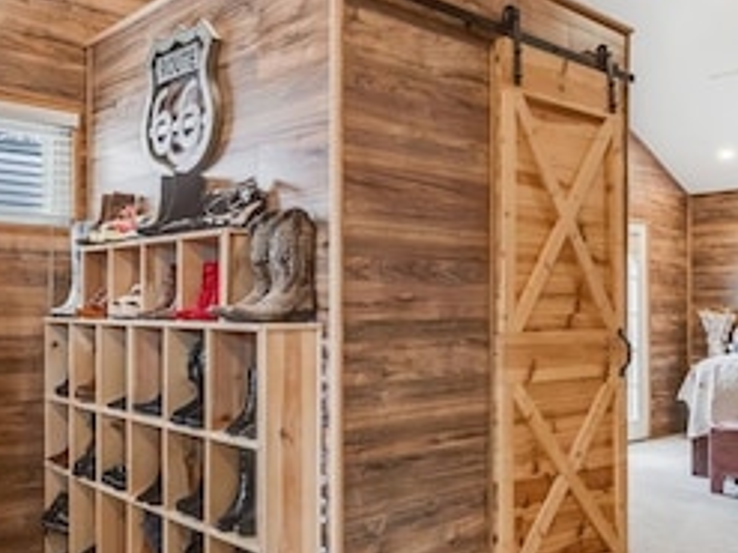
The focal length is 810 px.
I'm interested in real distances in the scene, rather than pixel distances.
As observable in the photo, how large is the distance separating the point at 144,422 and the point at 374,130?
132 centimetres

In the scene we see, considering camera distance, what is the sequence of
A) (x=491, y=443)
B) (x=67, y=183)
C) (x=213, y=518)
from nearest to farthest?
(x=213, y=518)
(x=491, y=443)
(x=67, y=183)

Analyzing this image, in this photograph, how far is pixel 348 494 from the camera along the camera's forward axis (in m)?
2.60

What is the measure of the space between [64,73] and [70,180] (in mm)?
512

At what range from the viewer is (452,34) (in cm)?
307

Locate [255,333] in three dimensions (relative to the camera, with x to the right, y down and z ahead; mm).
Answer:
(-373, 183, 2541)

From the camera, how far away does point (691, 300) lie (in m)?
9.13

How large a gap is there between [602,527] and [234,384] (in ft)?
5.99

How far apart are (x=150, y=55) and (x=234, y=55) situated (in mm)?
528

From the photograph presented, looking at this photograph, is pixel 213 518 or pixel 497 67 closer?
pixel 213 518

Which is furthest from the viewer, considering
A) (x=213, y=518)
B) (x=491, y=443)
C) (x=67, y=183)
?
(x=67, y=183)

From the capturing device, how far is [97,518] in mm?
3160

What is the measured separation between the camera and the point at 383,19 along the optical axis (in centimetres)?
280

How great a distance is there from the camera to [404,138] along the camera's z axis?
2865 millimetres

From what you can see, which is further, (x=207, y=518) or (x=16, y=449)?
(x=16, y=449)

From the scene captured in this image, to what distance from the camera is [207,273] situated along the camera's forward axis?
2.92 meters

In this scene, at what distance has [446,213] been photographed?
3025mm

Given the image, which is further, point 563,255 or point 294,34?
point 563,255

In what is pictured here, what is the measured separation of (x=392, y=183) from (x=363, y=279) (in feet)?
1.18

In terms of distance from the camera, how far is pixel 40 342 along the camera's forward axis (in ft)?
11.9

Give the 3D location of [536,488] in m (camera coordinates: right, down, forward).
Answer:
(0.63, 0.84, 3.33)

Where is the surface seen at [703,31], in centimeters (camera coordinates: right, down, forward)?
(234, -176, 639)

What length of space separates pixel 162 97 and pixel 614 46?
205cm
